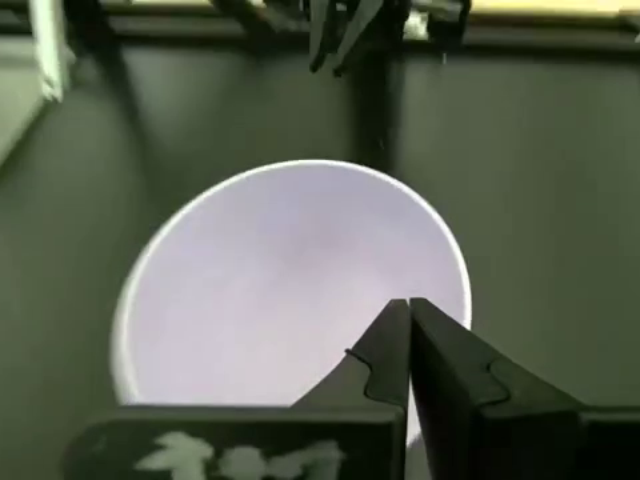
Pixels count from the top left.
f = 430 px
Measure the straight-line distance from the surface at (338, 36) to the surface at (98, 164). 29.1 cm
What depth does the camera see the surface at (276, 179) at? 22.6 cm
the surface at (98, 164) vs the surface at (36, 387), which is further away The surface at (98, 164)
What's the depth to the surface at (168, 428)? 3.7 cm
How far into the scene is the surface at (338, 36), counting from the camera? 34.1 cm
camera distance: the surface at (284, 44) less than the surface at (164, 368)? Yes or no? No
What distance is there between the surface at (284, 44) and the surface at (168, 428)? 59.4 cm
